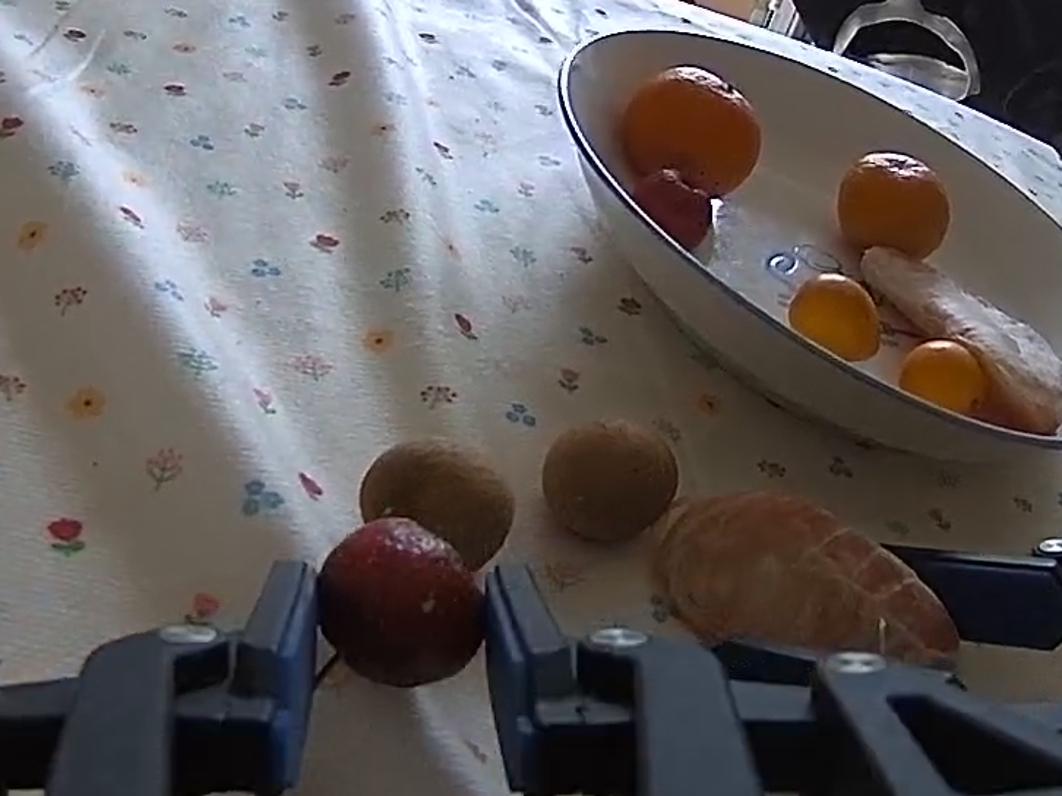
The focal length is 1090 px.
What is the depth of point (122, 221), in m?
0.244
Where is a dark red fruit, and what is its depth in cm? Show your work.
Pixel: (398, 593)
Edges: (342, 656), (458, 553)
Apparent span = √((458 - 342)² + (656 - 553)²) = 155 px
Real span ≈ 2.1 cm
Distance = focal length · real span / apparent span = 1090 · 2.1 / 155 = 14.8 cm
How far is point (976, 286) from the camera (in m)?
0.348
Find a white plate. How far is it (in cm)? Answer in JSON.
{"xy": [1007, 249], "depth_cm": 35.1}
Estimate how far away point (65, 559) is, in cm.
18.4
